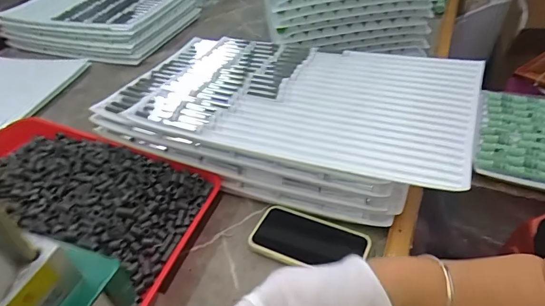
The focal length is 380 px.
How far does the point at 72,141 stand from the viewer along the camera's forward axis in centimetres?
63.6

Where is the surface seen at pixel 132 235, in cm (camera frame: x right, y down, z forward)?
(-18.8, 11.1, 51.3)

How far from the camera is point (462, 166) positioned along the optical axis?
1.462ft

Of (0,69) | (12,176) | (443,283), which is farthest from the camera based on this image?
(0,69)

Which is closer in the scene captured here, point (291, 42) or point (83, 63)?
point (291, 42)

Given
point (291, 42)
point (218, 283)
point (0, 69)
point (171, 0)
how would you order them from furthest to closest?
point (171, 0) → point (0, 69) → point (291, 42) → point (218, 283)

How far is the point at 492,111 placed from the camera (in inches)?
36.60

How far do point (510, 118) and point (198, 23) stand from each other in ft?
2.898

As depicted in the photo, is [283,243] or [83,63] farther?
[83,63]

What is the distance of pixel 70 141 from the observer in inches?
24.95

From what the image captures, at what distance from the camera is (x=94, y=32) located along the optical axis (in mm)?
987

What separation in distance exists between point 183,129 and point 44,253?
380 millimetres

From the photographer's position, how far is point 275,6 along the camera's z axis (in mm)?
728

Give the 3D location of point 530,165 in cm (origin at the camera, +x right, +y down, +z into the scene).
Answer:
(53.8, 2.6, 79.4)

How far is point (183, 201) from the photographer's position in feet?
1.860

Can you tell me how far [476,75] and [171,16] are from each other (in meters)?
0.845

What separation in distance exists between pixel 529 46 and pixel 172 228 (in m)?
1.560

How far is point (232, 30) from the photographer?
106.0 cm

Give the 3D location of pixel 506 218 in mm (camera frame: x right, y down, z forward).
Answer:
(555, 155, 902)

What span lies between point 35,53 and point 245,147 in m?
0.930

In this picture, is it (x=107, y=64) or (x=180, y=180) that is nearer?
(x=180, y=180)

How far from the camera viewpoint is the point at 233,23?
1.107 metres

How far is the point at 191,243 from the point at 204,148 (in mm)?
135
